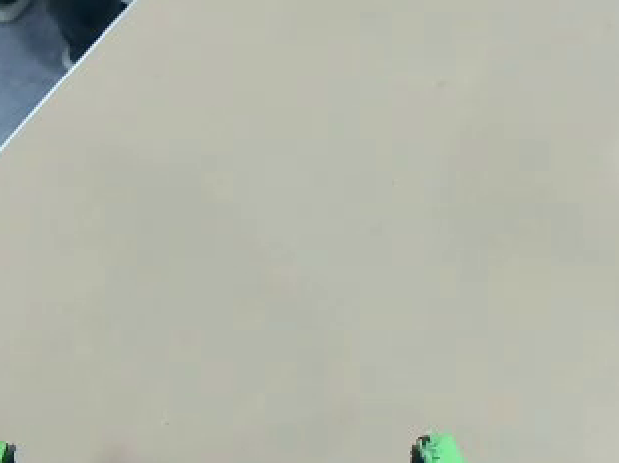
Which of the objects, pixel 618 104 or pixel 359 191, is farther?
pixel 618 104

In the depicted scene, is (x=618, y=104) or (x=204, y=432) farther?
(x=618, y=104)

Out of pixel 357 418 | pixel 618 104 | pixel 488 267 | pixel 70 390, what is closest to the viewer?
pixel 70 390

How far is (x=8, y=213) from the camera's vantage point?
1.329ft

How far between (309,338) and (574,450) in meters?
0.216

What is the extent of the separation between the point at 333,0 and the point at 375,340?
0.786 feet

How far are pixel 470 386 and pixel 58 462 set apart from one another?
26.7 centimetres

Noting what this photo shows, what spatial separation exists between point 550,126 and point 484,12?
101 mm

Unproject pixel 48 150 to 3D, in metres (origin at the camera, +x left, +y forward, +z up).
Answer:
(0.159, 0.419, 0.051)

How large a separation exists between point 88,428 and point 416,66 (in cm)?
33.1

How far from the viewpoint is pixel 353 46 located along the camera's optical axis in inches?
19.51

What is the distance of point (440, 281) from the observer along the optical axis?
0.477 meters

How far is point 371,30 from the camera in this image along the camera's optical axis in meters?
0.503

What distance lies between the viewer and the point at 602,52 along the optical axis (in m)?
0.566

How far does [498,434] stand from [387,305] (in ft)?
0.394

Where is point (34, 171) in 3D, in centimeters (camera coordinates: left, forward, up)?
(16.6, 41.4, 3.7)

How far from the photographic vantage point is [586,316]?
1.660 feet

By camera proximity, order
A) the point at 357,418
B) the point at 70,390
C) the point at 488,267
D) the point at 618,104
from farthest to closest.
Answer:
1. the point at 618,104
2. the point at 488,267
3. the point at 357,418
4. the point at 70,390

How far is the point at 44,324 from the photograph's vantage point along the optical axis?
0.399 meters

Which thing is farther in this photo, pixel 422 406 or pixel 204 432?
pixel 422 406

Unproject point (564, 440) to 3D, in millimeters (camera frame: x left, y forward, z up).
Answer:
(-185, 481, -147)

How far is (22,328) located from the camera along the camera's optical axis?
0.395 meters

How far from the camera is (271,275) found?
0.445m
